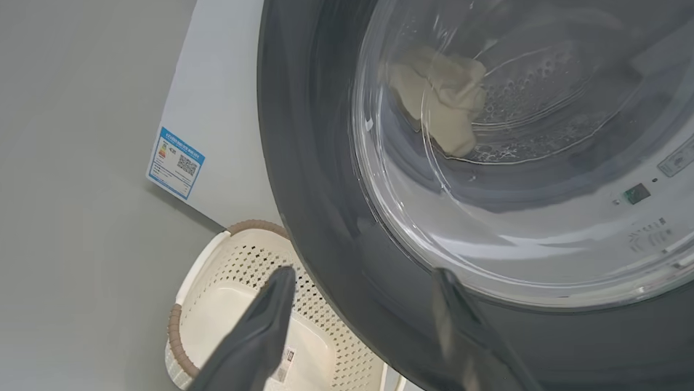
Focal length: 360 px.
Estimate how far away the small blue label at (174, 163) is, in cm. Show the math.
Actual size: about 7.0 cm
Opposite edges: (154, 151), (196, 176)
Apparent size = sqrt((196 - 154)^2 + (176 - 151)^2) = 49 px
Depth = focal length * actual size / apparent size = 360 * 7.0 / 49 = 51.4 cm
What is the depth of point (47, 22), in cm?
63.9
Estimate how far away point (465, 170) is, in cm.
46.1
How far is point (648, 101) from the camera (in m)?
0.340
